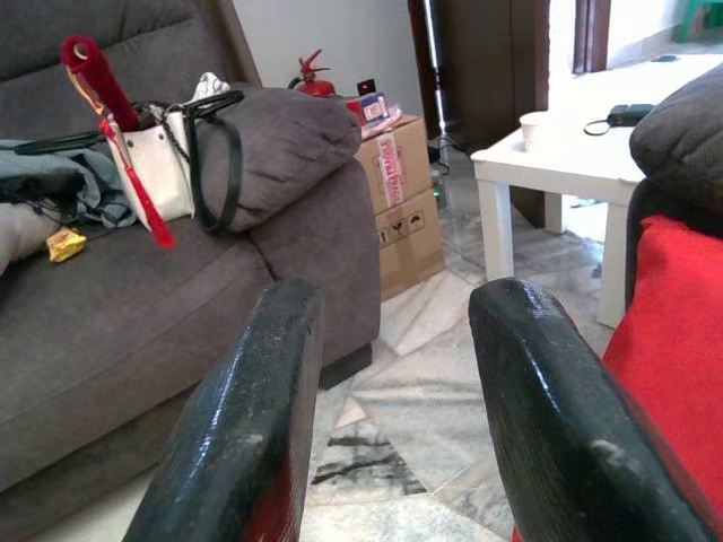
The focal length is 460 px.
Input: how far is point 667,245 from point 465,468 in real life
Report lengths in centimetres. Tell me briefly.
Output: About 51.1cm, straight-line.
Input: Find the distance between the cardboard boxes at 400,192 and the camera. Report lengths in centimetres. Tell me briefly.
Output: Somewhere near 108.3cm.
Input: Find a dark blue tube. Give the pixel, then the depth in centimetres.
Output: I can't see the dark blue tube here.
